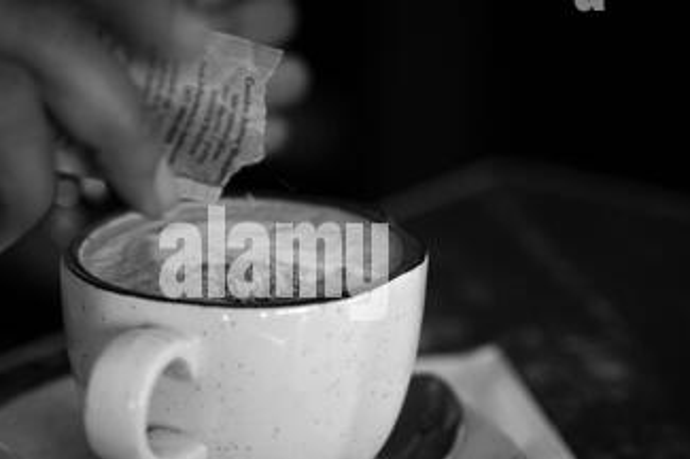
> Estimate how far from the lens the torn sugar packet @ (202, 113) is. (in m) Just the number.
0.391
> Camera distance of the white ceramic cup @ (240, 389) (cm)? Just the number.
36.9
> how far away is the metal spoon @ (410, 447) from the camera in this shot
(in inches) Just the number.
16.6
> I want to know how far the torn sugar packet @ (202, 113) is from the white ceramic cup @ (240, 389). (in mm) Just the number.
73
